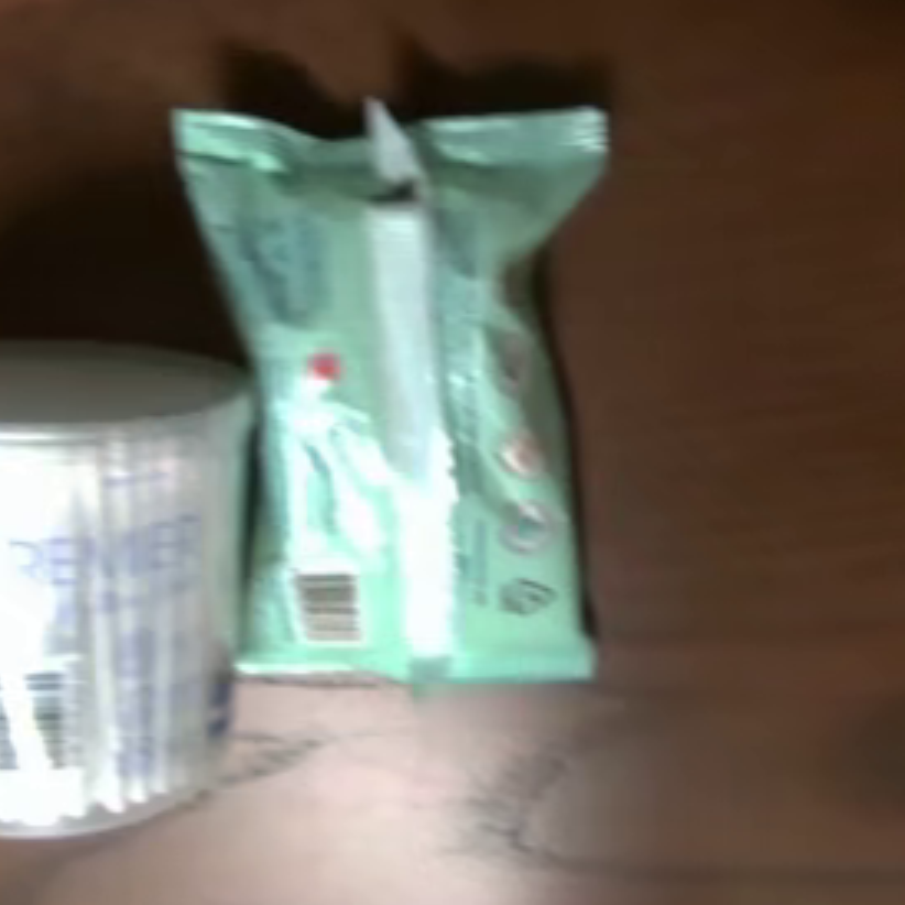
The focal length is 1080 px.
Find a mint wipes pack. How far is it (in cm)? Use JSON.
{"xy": [381, 229], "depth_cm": 20.5}
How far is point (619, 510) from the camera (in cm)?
25.3
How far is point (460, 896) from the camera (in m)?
0.29
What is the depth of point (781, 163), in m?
0.23
